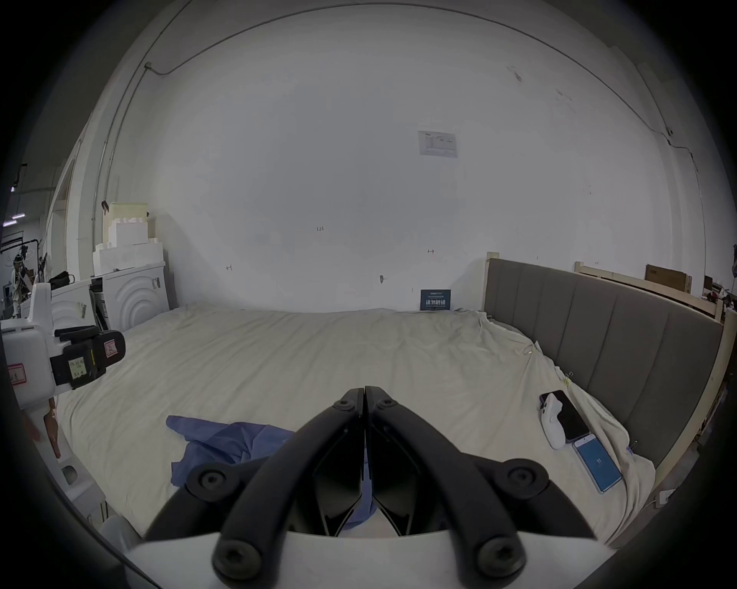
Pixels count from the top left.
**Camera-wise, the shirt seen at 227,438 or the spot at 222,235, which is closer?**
shirt seen at 227,438

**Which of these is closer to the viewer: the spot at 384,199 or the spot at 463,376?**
spot at 463,376

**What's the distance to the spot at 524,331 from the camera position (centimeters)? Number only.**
68.9

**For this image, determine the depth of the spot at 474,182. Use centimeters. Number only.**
104.6

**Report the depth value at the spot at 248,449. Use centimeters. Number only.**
30.8

